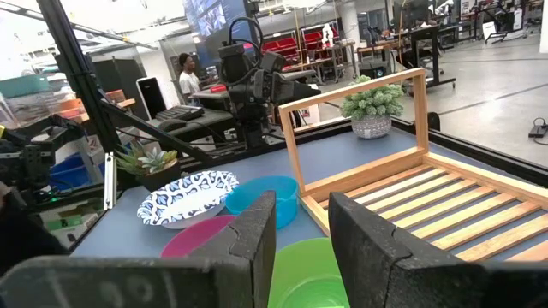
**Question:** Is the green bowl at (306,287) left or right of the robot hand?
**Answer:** Right for the green bowl at (306,287).

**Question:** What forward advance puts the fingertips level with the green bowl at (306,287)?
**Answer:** Close to 12.6 centimetres.

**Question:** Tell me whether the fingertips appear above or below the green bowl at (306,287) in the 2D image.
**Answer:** The fingertips appear above the green bowl at (306,287) in the 2D image.

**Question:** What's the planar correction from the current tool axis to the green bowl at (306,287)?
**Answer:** It's 2.2 centimetres to the right and 17.6 centimetres down.

